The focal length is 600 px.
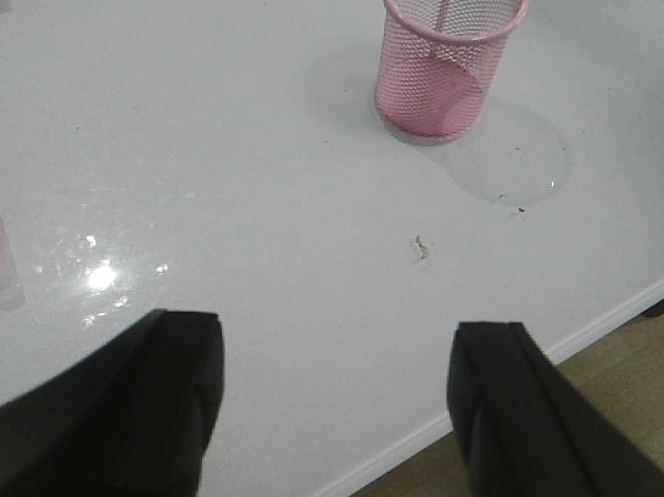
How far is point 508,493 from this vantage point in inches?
3.12

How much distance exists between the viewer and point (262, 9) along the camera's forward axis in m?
0.494

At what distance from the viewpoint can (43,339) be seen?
0.358 meters

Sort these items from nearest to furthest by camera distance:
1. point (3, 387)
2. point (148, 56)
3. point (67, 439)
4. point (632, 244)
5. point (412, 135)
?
point (67, 439) → point (3, 387) → point (632, 244) → point (412, 135) → point (148, 56)

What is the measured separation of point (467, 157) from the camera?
424 mm

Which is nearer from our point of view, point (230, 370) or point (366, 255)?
point (230, 370)

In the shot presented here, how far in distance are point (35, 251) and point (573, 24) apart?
0.444 meters

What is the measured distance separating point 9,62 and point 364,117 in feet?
0.913

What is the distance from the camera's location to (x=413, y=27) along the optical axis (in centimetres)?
34.5

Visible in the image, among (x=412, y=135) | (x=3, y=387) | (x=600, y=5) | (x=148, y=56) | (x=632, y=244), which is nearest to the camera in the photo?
(x=3, y=387)

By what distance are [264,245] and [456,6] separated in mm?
214

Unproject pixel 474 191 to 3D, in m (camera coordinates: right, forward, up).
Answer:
(0.099, 0.410, 0.039)

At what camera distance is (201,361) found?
9.9 centimetres

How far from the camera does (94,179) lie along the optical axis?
412 millimetres

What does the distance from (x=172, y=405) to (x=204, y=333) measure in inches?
0.77

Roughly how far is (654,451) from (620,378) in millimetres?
134

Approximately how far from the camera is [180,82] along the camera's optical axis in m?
0.455

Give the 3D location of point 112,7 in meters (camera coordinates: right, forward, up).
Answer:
(-0.181, 0.493, 0.199)

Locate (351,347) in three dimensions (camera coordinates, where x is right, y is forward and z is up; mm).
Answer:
(12, 357, -59)

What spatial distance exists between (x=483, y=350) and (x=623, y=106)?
417mm

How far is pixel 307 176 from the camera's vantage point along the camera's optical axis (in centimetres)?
41.5

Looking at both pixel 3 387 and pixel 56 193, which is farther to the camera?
pixel 56 193

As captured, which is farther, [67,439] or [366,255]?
[366,255]
